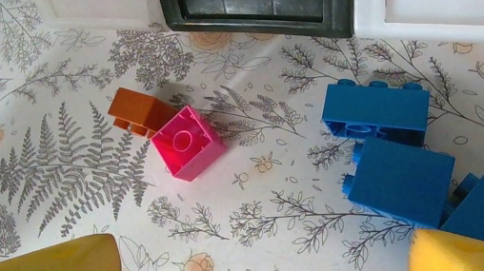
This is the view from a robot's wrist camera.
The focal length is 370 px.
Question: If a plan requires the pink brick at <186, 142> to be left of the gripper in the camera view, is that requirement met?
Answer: yes

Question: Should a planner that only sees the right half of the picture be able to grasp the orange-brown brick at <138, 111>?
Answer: no

